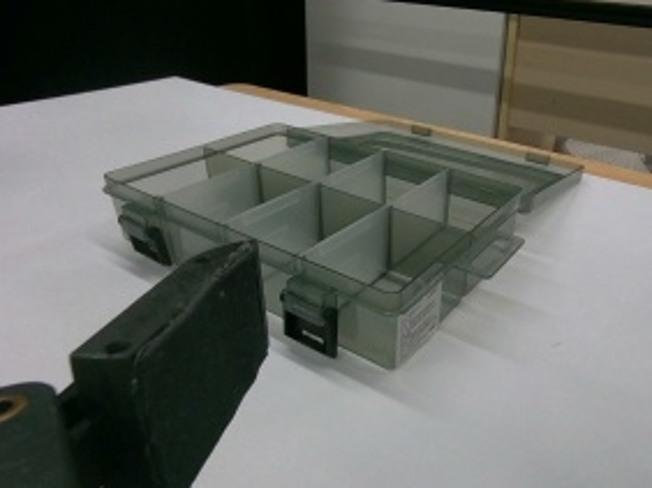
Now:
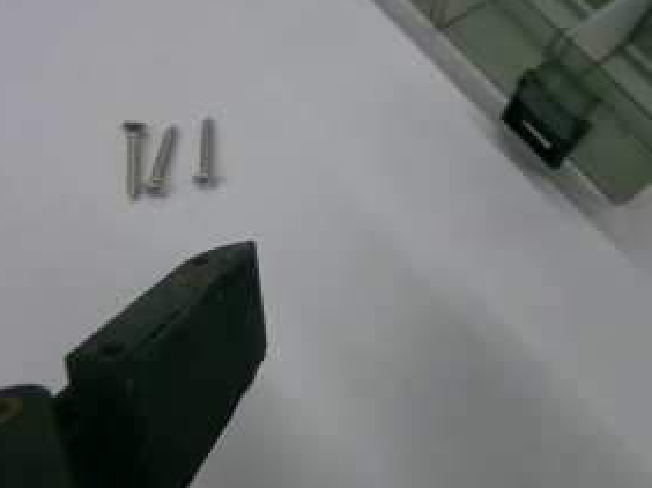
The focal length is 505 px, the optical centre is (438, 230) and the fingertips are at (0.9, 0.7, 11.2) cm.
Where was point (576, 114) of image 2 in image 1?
[320, 303]
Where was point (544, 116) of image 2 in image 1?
[304, 315]
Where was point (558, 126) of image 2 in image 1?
[315, 318]
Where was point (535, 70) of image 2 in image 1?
[290, 287]
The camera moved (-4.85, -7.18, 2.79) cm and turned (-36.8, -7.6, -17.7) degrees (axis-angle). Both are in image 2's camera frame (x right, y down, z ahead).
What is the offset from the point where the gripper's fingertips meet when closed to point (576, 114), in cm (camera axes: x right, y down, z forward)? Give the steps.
In image 1: (320, 303)
Lens distortion: small
With the camera's turn undone = (320, 303) rotated by (36.8, 7.6, 17.7) degrees = (415, -74)
Shift in y = -74 − 114 = -188 px
Pixels from centre = -74 − 230 = -304 px
Depth = (focal length × move down − pixels from centre × move ahead) ÷ shift = (505 × (-7.18) − (-304) × 2.79) ÷ (-188) = (-3625.9 − (-848.16)) ÷ (-188) = -2777.74 ÷ (-188) = 14.8 cm
Right of the camera = (x − centre x) × depth ÷ focal length = (576 − 438) × 14.8 ÷ 505 = 4.0 cm
Down from the camera = (y − centre y) × depth ÷ focal length = (114 − 230) × 14.8 ÷ 505 = -3.4 cm
Offset = (right, down, depth) − fingertips = (4.0, -3.4, 14.8) − (0.9, 0.7, 11.2) = (3.1, -4.1, 3.6) cm
Between the fingers? no
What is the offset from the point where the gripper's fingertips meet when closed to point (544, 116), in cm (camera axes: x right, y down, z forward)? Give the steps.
In image 1: (304, 315)
Lens distortion: small
With the camera's turn undone = (304, 315) rotated by (36.8, 7.6, 17.7) degrees = (396, -64)
Shift in y = -64 − 116 = -180 px
Pixels from centre = -64 − 230 = -294 px
Depth = (focal length × move down − pixels from centre × move ahead) ÷ shift = (505 × (-7.18) − (-294) × 2.79) ÷ (-180) = (-3625.9 − (-820.26)) ÷ (-180) = -2805.64 ÷ (-180) = 15.6 cm
Right of the camera = (x − centre x) × depth ÷ focal length = (544 − 438) × 15.6 ÷ 505 = 3.3 cm
Down from the camera = (y − centre y) × depth ÷ focal length = (116 − 230) × 15.6 ÷ 505 = -3.5 cm
Offset = (right, down, depth) − fingertips = (3.3, -3.5, 15.6) − (0.9, 0.7, 11.2) = (2.4, -4.2, 4.4) cm
Between the fingers? no
